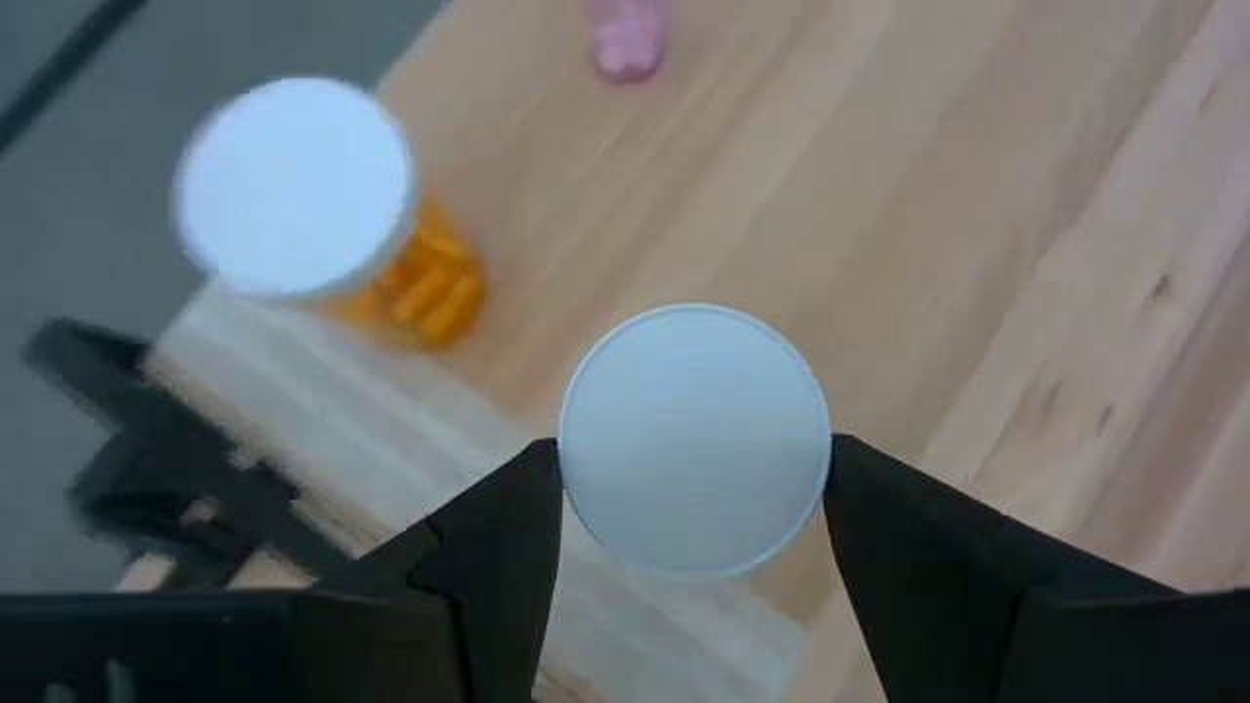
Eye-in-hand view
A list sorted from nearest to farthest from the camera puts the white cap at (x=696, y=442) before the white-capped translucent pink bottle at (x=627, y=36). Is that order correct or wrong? Correct.
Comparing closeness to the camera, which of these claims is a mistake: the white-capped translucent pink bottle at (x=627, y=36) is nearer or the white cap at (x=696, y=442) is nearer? The white-capped translucent pink bottle is nearer.
